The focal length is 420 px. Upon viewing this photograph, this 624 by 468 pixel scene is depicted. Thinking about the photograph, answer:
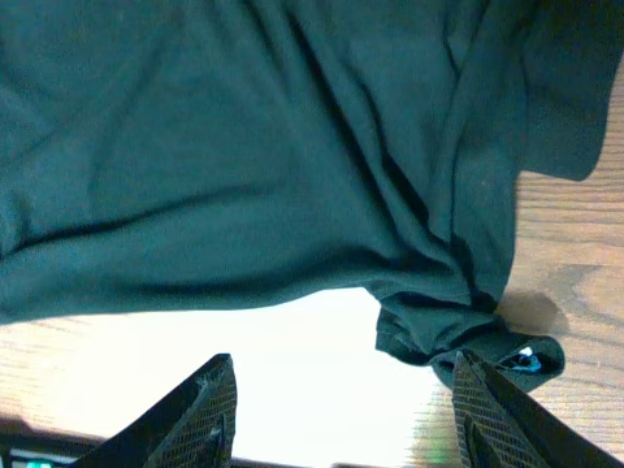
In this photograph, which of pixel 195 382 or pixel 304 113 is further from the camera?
pixel 304 113

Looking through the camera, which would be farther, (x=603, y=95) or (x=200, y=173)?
(x=200, y=173)

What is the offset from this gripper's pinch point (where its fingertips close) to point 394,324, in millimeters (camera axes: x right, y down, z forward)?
(57, 35, 226)

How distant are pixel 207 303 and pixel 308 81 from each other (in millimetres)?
196

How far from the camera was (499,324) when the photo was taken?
0.29m

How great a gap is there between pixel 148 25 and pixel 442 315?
1.011ft

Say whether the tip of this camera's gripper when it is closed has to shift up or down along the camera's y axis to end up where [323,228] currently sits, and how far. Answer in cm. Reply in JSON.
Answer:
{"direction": "up", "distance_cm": 3.9}

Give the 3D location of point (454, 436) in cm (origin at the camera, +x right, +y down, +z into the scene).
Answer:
(11.8, 16.7, 33.9)

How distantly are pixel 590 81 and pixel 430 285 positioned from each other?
0.570 ft

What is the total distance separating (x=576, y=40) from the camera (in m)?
0.27

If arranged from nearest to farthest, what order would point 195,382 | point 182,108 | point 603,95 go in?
1. point 195,382
2. point 603,95
3. point 182,108

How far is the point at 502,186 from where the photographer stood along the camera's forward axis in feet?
0.92

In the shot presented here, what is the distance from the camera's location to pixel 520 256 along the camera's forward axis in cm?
30.1

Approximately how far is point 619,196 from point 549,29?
12.5 centimetres

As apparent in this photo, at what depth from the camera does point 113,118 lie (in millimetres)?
350

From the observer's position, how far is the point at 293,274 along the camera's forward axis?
33.8 centimetres

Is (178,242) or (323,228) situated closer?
(323,228)

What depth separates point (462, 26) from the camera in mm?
277

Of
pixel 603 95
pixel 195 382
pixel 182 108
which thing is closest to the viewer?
pixel 195 382

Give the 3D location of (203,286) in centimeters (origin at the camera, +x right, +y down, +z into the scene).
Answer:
(-9.0, 4.4, 36.2)

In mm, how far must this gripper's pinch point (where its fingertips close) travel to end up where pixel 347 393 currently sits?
277

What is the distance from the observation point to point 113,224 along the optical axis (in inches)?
14.44

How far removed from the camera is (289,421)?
37.0 cm

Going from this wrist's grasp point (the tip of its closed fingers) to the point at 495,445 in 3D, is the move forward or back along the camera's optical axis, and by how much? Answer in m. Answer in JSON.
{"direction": "back", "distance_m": 0.030}

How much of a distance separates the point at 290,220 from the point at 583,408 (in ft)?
0.89

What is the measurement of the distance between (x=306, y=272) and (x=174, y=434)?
0.872ft

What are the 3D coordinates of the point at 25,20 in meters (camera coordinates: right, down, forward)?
(-0.230, -0.172, 0.353)
